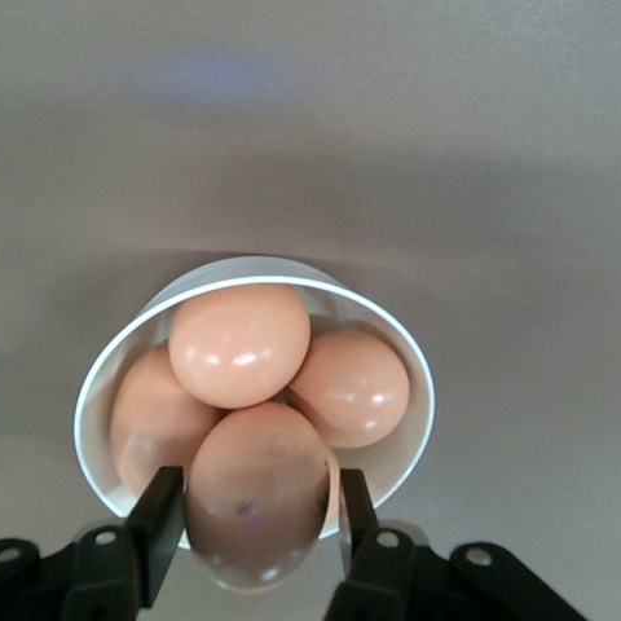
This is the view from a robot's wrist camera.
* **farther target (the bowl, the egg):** The bowl
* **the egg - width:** 39 millimeters
